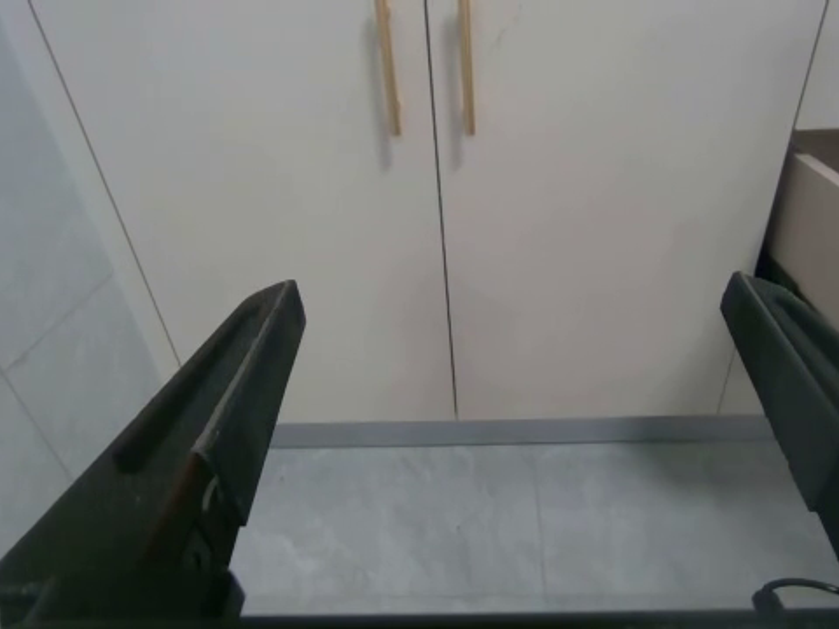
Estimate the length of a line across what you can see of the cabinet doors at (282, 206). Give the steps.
Physical size: about 38.5 cm
Opposite edges: (121, 219), (437, 195)
Apparent size = sqrt((437 - 121)^2 + (219 - 195)^2) = 317 px
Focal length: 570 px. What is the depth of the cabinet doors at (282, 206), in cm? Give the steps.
Depth = focal length * physical size / apparent size = 570 * 38.5 / 317 = 69.2 cm
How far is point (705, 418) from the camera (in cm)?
94.8
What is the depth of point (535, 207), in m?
0.686
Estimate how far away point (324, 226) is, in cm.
69.7
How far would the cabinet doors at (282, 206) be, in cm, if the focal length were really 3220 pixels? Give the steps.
Depth = focal length * physical size / apparent size = 3220 * 38.5 / 317 = 391.1 cm
